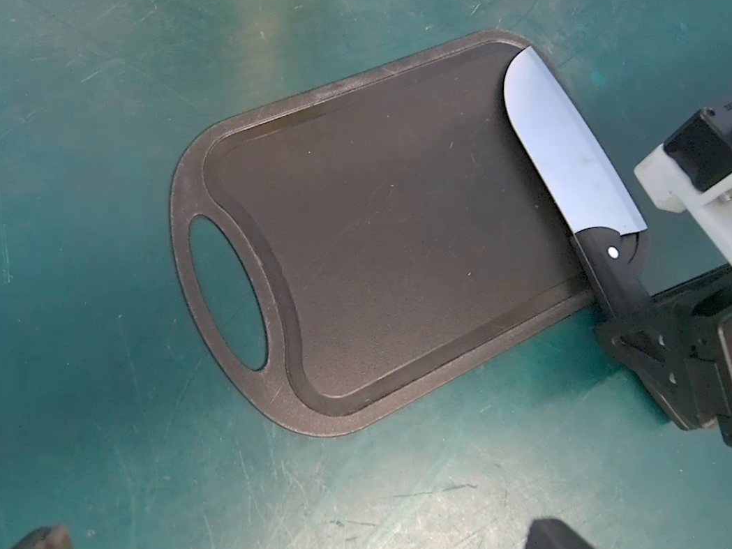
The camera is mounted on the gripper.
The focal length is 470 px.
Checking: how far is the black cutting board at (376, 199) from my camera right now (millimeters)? 310 millimeters.
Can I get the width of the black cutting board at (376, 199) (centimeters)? 25.3 centimeters.
